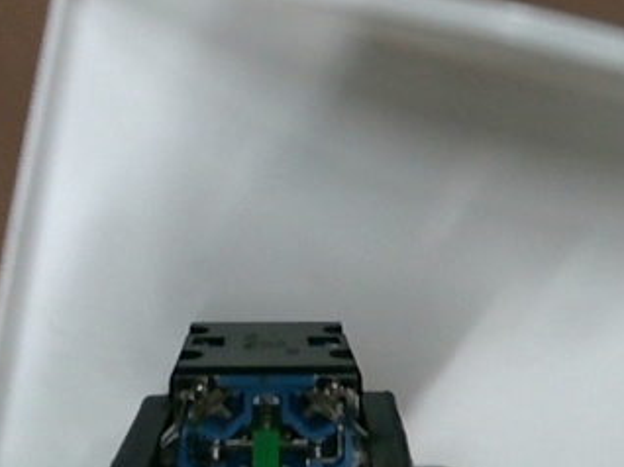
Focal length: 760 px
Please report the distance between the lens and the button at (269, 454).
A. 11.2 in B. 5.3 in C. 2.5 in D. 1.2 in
B. 5.3 in

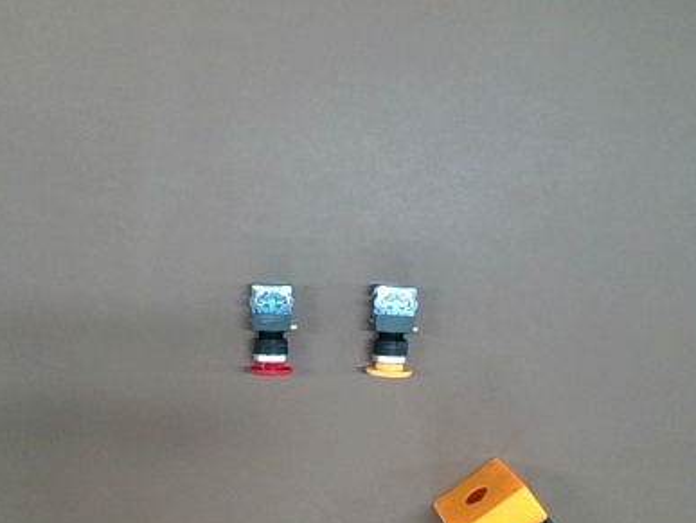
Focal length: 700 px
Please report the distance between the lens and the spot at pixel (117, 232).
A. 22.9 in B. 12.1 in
A. 22.9 in

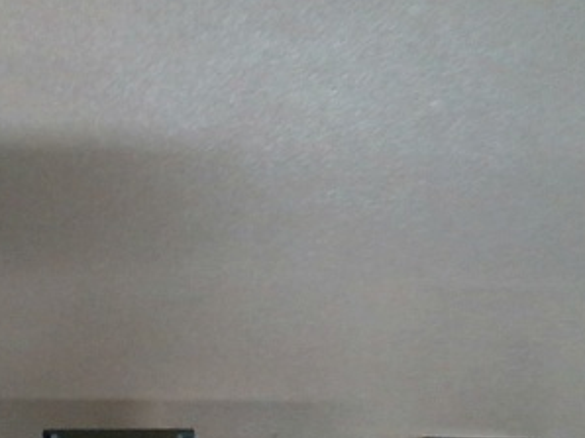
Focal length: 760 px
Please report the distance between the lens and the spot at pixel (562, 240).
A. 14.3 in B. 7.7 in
B. 7.7 in

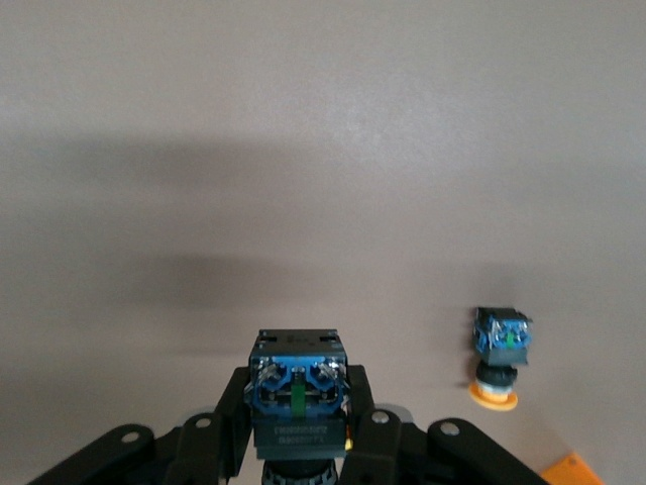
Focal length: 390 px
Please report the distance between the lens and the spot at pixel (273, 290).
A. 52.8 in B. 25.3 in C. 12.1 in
C. 12.1 in

